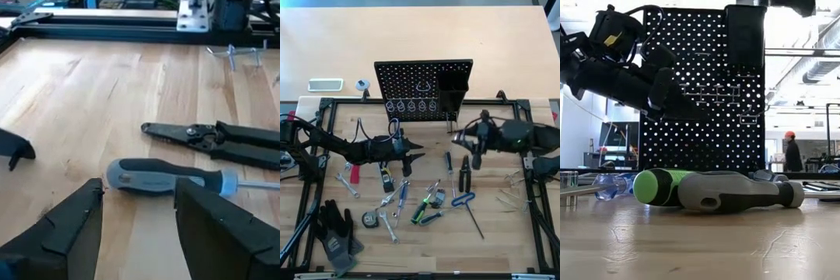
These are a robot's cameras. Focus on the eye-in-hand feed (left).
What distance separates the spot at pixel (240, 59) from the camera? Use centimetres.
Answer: About 45.9 centimetres.
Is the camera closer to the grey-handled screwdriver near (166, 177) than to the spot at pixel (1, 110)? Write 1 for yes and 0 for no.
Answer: 1
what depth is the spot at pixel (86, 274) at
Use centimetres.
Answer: About 7.5 centimetres.
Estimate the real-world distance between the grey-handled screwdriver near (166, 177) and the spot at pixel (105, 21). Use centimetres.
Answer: About 40.1 centimetres.
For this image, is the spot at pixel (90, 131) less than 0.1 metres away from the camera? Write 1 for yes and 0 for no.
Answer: 0
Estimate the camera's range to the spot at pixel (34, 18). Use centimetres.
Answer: About 55.9 centimetres.
